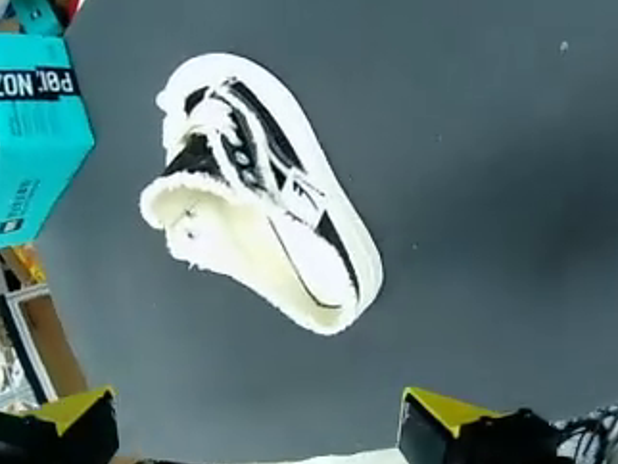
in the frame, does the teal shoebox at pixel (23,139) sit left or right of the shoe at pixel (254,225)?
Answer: left
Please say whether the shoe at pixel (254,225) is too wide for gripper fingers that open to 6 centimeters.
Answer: Yes.
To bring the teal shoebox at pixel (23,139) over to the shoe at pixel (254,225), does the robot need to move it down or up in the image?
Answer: down
